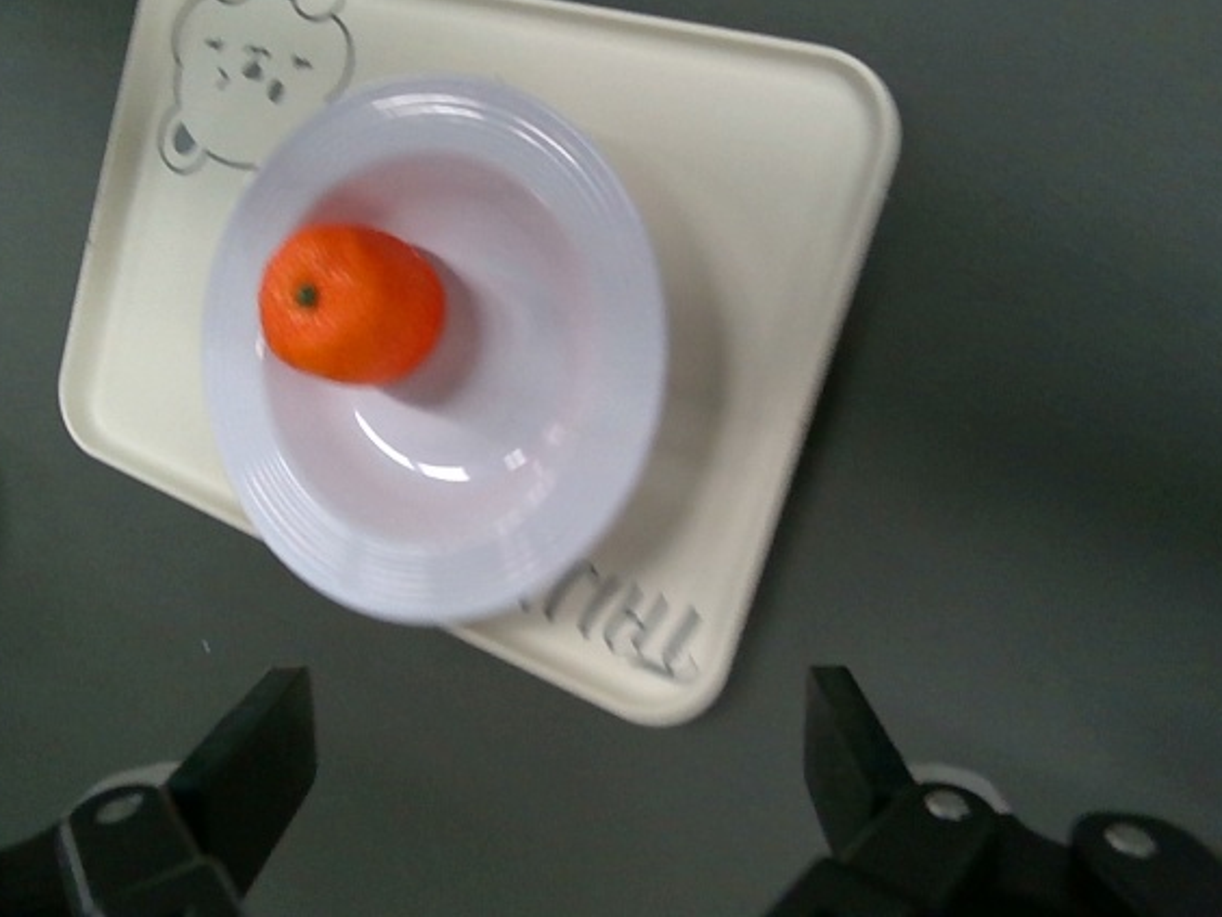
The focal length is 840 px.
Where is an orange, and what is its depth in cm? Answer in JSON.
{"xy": [354, 304], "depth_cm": 31.7}
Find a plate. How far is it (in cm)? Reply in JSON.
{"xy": [430, 499], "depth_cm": 37.7}
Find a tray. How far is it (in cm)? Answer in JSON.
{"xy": [752, 146], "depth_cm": 32.5}
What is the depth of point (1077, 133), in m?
0.287
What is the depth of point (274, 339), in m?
0.329
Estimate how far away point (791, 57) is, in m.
0.316
